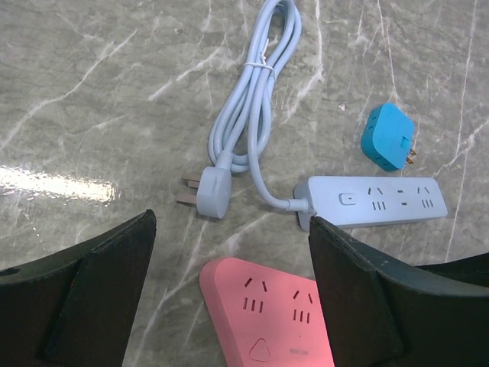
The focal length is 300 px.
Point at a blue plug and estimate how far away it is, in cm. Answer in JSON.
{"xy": [386, 143], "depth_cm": 31.1}
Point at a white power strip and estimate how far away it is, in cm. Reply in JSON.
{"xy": [348, 202], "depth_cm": 25.7}
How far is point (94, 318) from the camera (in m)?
0.091
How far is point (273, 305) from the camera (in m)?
0.214
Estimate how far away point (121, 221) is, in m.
0.211
